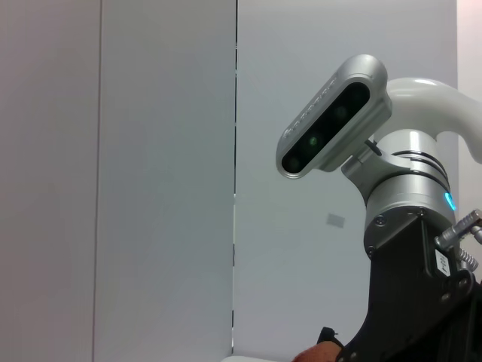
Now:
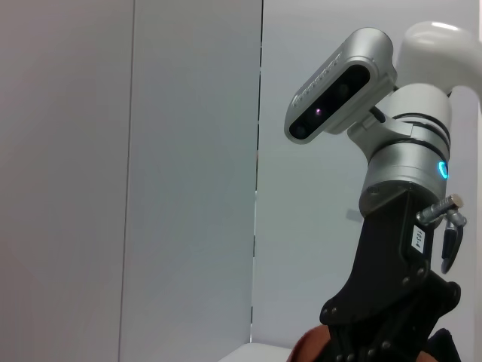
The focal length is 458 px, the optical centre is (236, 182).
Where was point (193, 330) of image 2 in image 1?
[173, 348]
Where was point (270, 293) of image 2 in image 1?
[252, 303]
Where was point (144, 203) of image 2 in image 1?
[117, 216]
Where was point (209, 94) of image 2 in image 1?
[184, 99]
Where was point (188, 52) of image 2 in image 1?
[160, 55]
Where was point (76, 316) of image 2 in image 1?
[44, 344]
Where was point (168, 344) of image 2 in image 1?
out of view
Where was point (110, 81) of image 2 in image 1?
[75, 88]
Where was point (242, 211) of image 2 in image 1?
[221, 219]
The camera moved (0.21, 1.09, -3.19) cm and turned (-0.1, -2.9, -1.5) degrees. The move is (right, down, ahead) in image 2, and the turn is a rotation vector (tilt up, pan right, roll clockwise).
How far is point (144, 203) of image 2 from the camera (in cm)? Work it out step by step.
Match in image 1: (117, 216)
Lens distortion: small
With the camera's turn undone = (117, 216) rotated by (0.1, 2.9, 1.5) degrees = (141, 212)
Parallax in y = 212 − 203 = 9 px, too small to triangulate
Depth by eye ≈ 63.0 cm
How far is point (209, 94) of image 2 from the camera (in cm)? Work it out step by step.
Match in image 1: (184, 99)
Lens distortion: small
With the camera's turn undone = (184, 99) rotated by (0.1, 2.9, 1.5) degrees = (210, 98)
Parallax in y = 98 − 94 = 4 px, too small to triangulate
Depth by eye ≈ 77.5 cm
